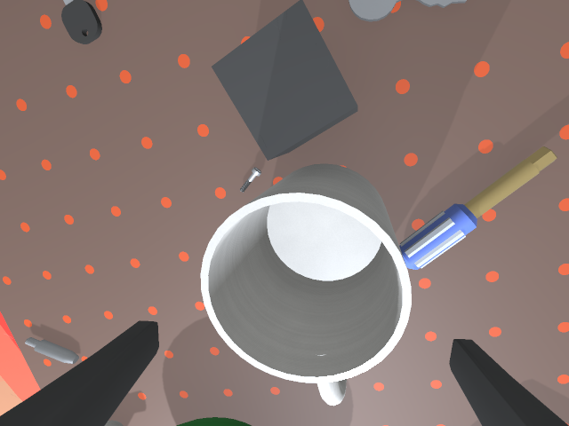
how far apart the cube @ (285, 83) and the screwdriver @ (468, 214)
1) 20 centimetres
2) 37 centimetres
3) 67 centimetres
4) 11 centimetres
4)

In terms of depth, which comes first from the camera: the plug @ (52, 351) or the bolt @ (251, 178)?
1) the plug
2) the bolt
2)

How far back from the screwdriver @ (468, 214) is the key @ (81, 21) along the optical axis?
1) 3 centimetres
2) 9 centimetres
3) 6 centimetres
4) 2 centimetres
1)

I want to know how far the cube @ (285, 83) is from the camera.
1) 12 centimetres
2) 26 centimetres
1)

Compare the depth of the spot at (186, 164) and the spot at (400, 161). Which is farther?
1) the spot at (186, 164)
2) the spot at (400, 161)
1)

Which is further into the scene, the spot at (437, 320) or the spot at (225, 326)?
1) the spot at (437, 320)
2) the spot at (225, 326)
1)

